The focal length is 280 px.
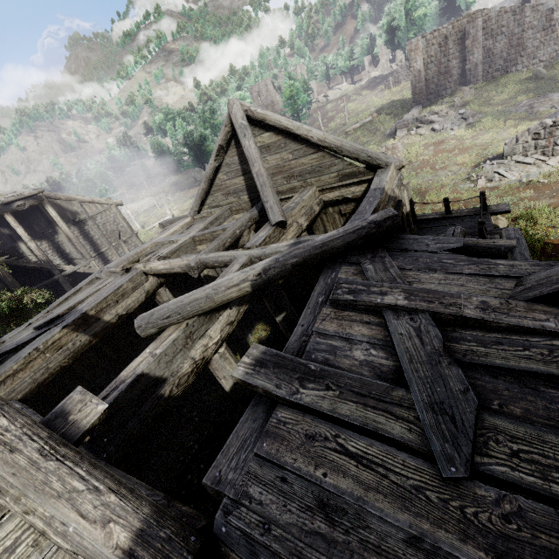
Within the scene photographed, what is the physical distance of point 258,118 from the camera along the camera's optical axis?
8.86 metres

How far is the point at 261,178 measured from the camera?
25.2 feet

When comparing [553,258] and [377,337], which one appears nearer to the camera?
[377,337]

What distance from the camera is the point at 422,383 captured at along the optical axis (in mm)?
2555

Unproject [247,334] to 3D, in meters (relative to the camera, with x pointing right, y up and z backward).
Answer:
(-1.40, -2.39, -12.26)

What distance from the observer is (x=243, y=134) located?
8.36 metres

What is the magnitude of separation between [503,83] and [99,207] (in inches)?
1467

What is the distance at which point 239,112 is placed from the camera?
8594mm

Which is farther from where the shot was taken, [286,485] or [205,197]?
[205,197]

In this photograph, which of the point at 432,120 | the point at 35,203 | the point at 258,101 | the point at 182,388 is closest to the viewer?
the point at 182,388

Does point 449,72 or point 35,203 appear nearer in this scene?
point 35,203

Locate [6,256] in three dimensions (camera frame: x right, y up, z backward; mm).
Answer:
(-17136, 1453, -17547)

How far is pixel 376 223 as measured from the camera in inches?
179

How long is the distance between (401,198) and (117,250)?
24478 millimetres

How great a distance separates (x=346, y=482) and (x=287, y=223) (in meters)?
6.54

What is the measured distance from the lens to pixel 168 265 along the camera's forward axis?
7.94 metres

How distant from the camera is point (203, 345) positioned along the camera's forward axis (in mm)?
4984

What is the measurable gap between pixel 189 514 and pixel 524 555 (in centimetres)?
225

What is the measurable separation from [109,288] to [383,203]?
775cm

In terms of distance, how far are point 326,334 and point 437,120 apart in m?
26.2

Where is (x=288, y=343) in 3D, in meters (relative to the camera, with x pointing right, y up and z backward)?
(0.12, -0.81, -3.53)

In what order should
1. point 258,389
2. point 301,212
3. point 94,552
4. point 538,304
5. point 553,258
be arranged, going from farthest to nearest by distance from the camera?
point 553,258, point 301,212, point 538,304, point 258,389, point 94,552

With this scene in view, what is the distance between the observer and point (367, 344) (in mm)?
3143
